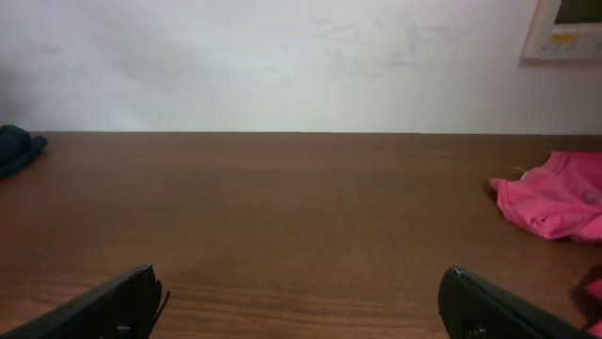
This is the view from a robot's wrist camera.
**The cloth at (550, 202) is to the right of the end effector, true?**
yes

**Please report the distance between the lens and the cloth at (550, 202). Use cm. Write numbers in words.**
thirty-five centimetres

